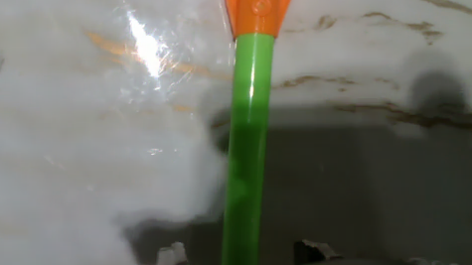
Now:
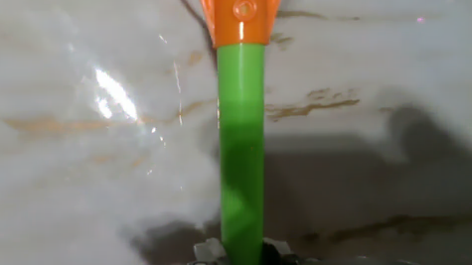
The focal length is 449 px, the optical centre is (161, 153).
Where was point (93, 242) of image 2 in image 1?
[143, 194]
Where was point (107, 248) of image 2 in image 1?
[155, 205]
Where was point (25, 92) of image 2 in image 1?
[116, 6]
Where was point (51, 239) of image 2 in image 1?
[98, 177]
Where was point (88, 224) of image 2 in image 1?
[143, 173]
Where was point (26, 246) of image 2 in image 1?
[69, 176]
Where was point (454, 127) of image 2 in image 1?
out of view
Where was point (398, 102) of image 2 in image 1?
out of view
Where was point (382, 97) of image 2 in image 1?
out of view
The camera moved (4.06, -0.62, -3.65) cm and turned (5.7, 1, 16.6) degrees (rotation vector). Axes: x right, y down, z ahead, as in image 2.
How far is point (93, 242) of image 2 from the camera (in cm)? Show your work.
Same point in image 1: (143, 194)
Lens distortion: small
Corrected for the turn = (143, 194) rotated by (-5.7, -1, -16.6) degrees = (154, 244)
Shift in x = 154 - 93 = 61 px
Pixels from centre = 154 - 161 = -7 px
Depth = (focal length * move right - pixels from centre * move ahead) / shift = (449 * 4.06 - (-7) * (-3.65)) / 61 = (1822.94 - 25.55) / 61 = 1797.39 / 61 = 29.5 cm
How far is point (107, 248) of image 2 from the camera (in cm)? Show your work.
Same point in image 1: (155, 205)
Lens distortion: small
Corrected for the turn = (155, 205) rotated by (-5.7, -1, -16.6) degrees = (169, 251)
Shift in x = 169 - 107 = 62 px
Pixels from centre = 169 - 161 = 8 px
Depth = (focal length * move right - pixels from centre * move ahead) / shift = (449 * 4.06 - 8 * (-3.65)) / 62 = (1822.94 - (-29.2)) / 62 = 1852.14 / 62 = 29.9 cm
